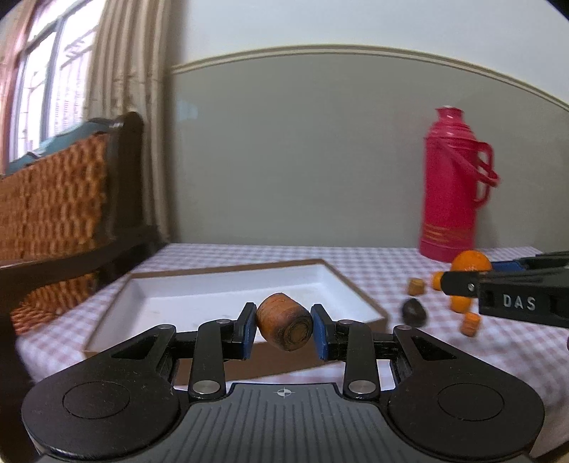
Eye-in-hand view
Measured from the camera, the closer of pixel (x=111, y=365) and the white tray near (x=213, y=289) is pixel (x=111, y=365).
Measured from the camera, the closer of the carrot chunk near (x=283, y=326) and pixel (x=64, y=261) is the carrot chunk near (x=283, y=326).
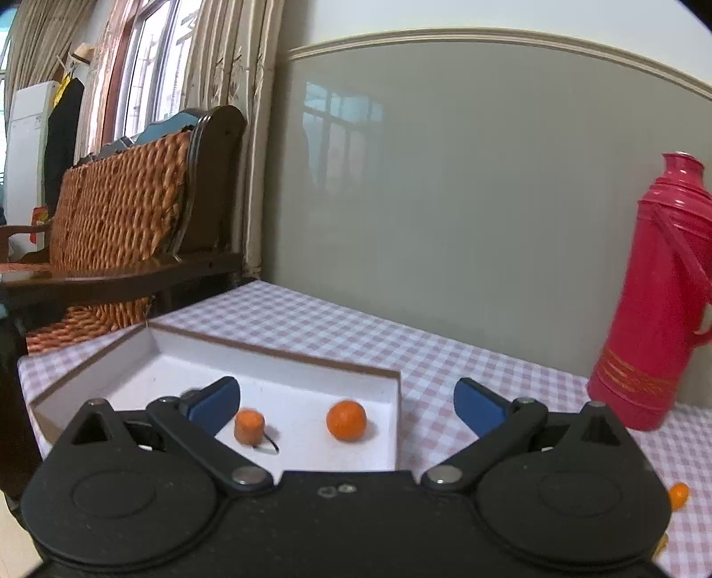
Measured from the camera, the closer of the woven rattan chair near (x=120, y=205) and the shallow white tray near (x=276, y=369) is the shallow white tray.
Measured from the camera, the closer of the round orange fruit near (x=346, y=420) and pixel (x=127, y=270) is the round orange fruit near (x=346, y=420).
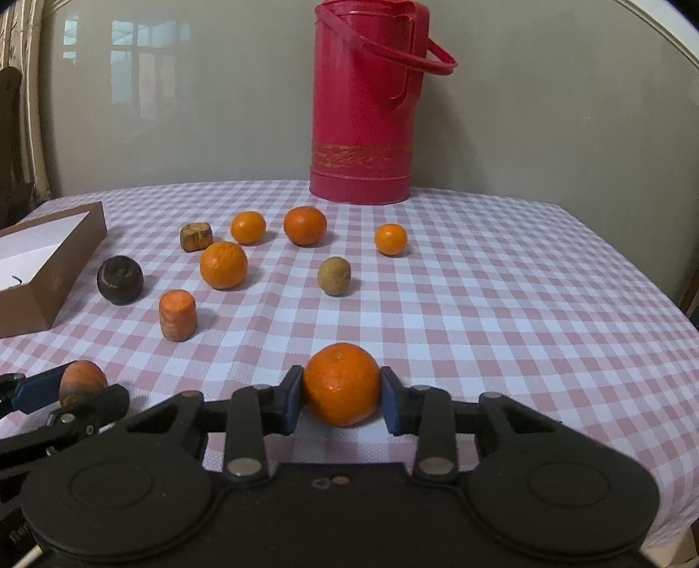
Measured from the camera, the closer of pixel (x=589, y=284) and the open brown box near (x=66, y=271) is the open brown box near (x=66, y=271).
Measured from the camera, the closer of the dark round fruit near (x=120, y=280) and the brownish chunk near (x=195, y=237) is the dark round fruit.
